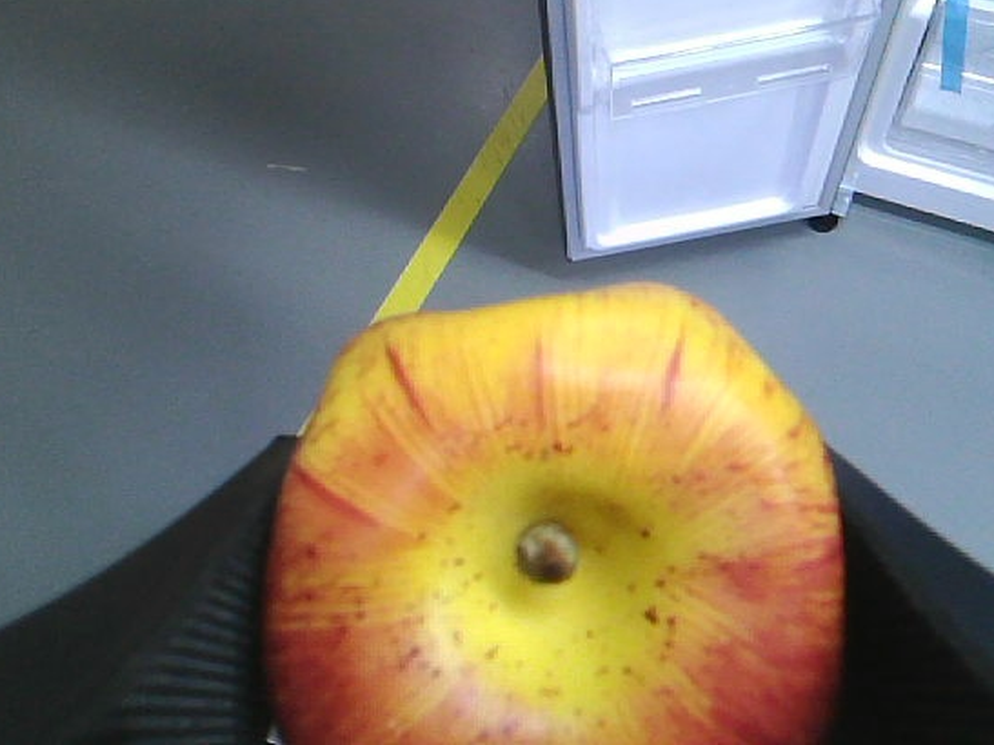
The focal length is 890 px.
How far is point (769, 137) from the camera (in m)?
1.122
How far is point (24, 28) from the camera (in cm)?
171.5
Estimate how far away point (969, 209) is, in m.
1.281
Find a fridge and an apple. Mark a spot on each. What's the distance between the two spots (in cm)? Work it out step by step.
Fridge: pixel (778, 46), depth ≈ 95.2 cm
Apple: pixel (560, 518), depth ≈ 9.8 cm
Offset in the image plane ≈ 36.0 cm
Depth offset = 95.2 − 9.8 = 85.4 cm
Distance = √(offset in the image plane² + depth offset²) = √(36.0² + 85.4²) = 92.7 cm
